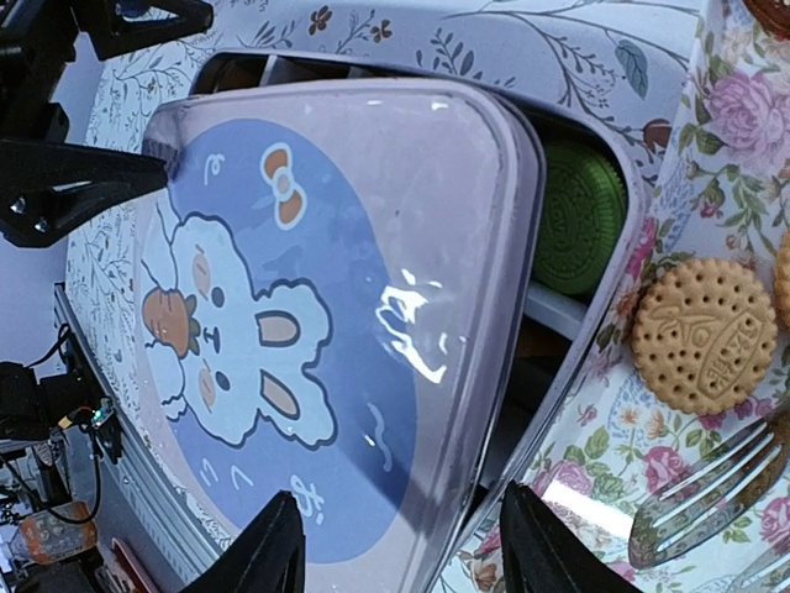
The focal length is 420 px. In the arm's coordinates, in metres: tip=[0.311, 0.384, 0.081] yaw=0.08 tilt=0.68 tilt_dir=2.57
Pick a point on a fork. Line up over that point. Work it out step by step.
Fork: at (686, 512)
Where the gripper would land: (405, 506)
Offset right in the picture ≈ 0.075 m
Offset up in the picture ≈ -0.027 m
Picture right, in the arm's axes = (cos(yaw), sin(yaw)) = (cos(0.08), sin(0.08)) = (0.997, 0.080)
Picture up, in the arm's axes = (-sin(yaw), cos(yaw)) = (-0.080, 0.997)
Move = offset right * picture right + offset up * picture up = 0.075 * (0.997, 0.080) + (-0.027) * (-0.080, 0.997) = (0.077, -0.021) m
Target = tip + move = (0.311, 0.384) + (0.077, -0.021) = (0.388, 0.363) m
Distance to move = sqrt(0.077^2 + (-0.021)^2) = 0.080 m
Lined up to begin with (within 0.02 m)? 0.080 >= 0.02, so no
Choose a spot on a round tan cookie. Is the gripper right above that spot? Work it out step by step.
Round tan cookie: at (704, 340)
Where the gripper would land: (405, 506)
Offset right in the picture ≈ 0.070 m
Offset up in the picture ≈ 0.037 m
Picture right, in the arm's axes = (cos(yaw), sin(yaw)) = (cos(0.08), sin(0.08)) = (0.997, 0.080)
Picture up, in the arm's axes = (-sin(yaw), cos(yaw)) = (-0.080, 0.997)
Move = offset right * picture right + offset up * picture up = 0.070 * (0.997, 0.080) + 0.037 * (-0.080, 0.997) = (0.067, 0.042) m
Target = tip + move = (0.311, 0.384) + (0.067, 0.042) = (0.378, 0.426) m
Distance to move = sqrt(0.067^2 + 0.042^2) = 0.079 m
Lined up (within 0.02 m)? 0.079 >= 0.02, so no
